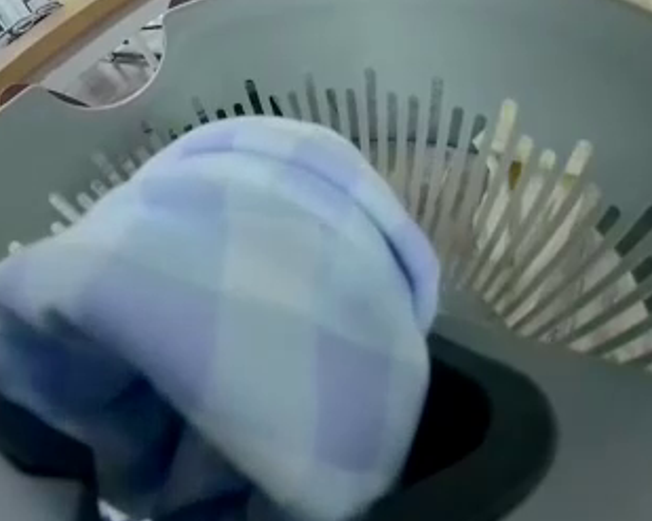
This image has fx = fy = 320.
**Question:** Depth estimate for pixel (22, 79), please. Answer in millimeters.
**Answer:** 208 millimeters

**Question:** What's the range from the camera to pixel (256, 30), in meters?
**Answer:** 0.144 meters

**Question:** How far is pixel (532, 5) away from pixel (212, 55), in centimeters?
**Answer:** 17.2 centimeters

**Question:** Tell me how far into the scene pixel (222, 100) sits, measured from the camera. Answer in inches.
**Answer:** 7.4 inches

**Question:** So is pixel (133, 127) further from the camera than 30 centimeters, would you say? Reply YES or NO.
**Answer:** NO

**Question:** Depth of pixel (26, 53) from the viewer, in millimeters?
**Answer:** 196 millimeters

